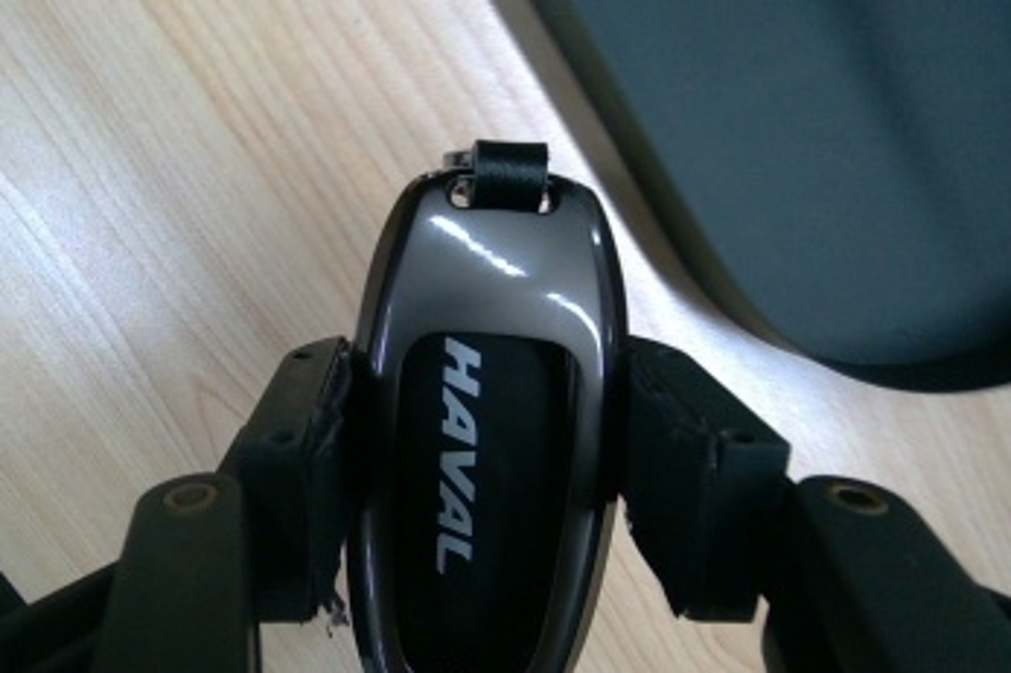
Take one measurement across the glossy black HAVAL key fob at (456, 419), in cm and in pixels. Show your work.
True span ≈ 3.4 cm
Endpoints: (359, 416), (604, 425)
Span in the image = √((604 - 359)² + (425 - 416)²) = 245 px
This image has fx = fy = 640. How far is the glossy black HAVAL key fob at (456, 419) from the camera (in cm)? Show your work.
Depth = focal length × true span / span in the image = 640 × 3.4 / 245 = 8.9 cm
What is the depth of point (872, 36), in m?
0.18
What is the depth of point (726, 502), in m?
0.07
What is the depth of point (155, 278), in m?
0.20
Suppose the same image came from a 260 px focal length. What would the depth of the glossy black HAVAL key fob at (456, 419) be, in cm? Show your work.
Depth = focal length × true span / span in the image = 260 × 3.4 / 245 = 3.6 cm
